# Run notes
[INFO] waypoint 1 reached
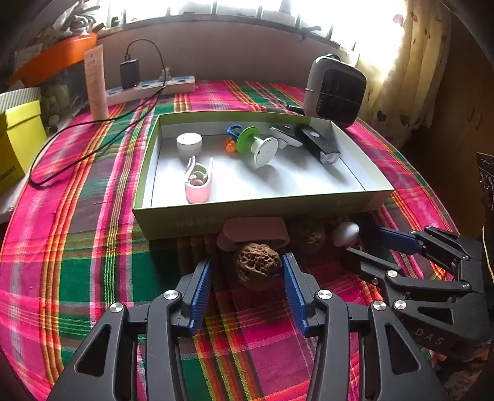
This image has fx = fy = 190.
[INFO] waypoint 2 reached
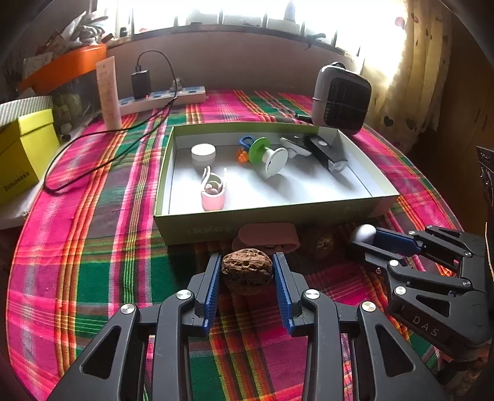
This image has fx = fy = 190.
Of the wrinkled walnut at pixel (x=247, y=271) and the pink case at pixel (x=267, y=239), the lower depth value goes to the wrinkled walnut.
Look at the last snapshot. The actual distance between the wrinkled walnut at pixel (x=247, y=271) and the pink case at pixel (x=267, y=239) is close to 36 millimeters.
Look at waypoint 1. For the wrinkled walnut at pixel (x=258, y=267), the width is 27 millimeters.
